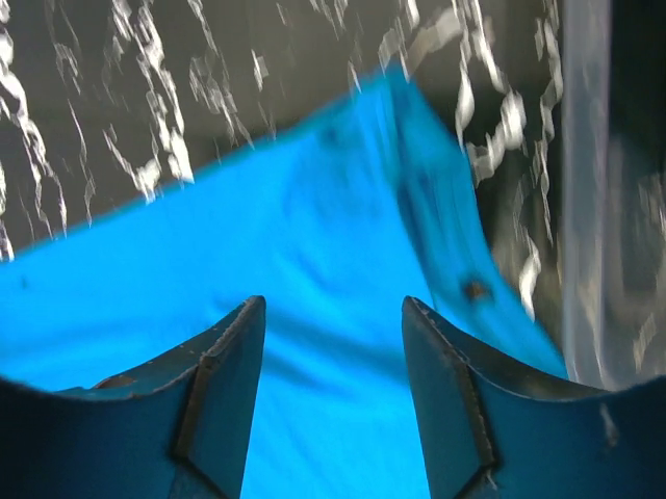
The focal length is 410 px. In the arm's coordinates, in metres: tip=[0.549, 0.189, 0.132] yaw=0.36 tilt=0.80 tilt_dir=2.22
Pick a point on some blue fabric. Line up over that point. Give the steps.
Blue fabric: at (348, 215)
Going straight down, the gripper lands at: (384, 264)
Offset right in the image ≈ -0.023 m
Offset up in the image ≈ 0.030 m
Image right, in the arm's axes = (cos(yaw), sin(yaw)) = (cos(0.36), sin(0.36)) = (0.936, 0.352)
Image up, in the arm's axes = (-sin(yaw), cos(yaw)) = (-0.352, 0.936)
Move = offset right * image right + offset up * image up = -0.023 * (0.936, 0.352) + 0.030 * (-0.352, 0.936) = (-0.032, 0.020) m
Target = tip + move = (0.549, 0.189) + (-0.032, 0.020) = (0.517, 0.209) m
Distance to move = sqrt((-0.032)^2 + 0.020^2) = 0.038 m
Lined up before moving (within 0.02 m)? 0.038 >= 0.02, so no
